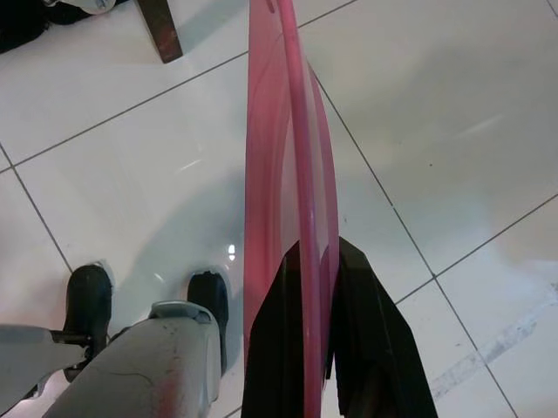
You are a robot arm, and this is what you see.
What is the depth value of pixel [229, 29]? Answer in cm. around 66.9 cm
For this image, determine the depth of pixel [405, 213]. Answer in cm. around 68.0 cm
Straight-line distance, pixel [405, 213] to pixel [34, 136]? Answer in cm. around 70.1 cm
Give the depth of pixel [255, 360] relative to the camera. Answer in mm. around 65 mm
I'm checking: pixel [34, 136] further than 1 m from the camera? no
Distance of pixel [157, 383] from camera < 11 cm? no
